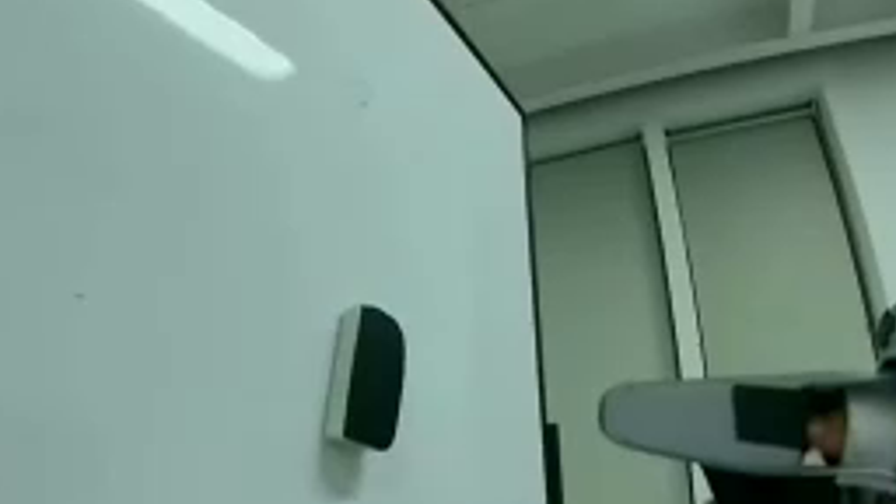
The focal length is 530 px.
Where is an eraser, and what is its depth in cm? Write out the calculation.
Pixel: (369, 379)
Opposite edges: (358, 445), (375, 309)
Span in pixels = √((375 − 358)² + (445 − 309)²) = 137 px
True span ≈ 10.4 cm
Distance = focal length × true span ÷ span in pixels = 530 × 10.4 ÷ 137 = 40.2 cm
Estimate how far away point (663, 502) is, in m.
1.840
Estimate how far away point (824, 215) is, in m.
1.941
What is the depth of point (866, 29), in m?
1.799
